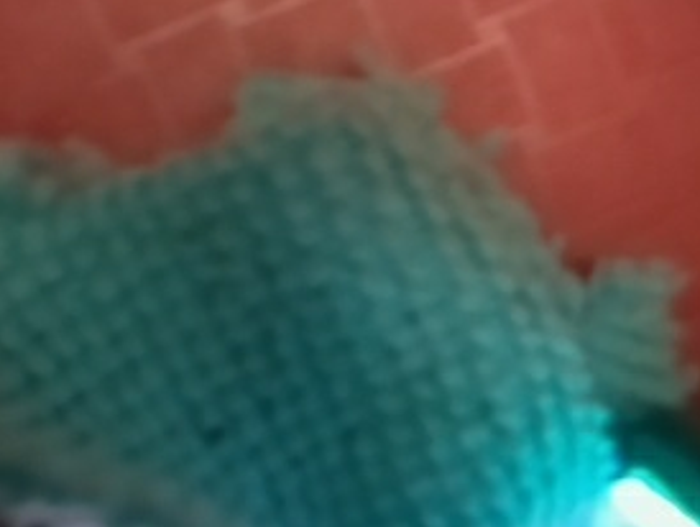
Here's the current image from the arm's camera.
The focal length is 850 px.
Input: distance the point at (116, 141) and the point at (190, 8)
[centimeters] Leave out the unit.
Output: 1.2
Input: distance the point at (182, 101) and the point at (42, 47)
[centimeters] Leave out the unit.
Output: 1.2
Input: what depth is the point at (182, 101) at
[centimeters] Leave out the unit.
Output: 6.4
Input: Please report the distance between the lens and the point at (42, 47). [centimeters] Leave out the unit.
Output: 6.4
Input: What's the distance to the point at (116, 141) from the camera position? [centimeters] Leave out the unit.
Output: 6.4
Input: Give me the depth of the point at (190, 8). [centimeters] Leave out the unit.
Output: 6.4
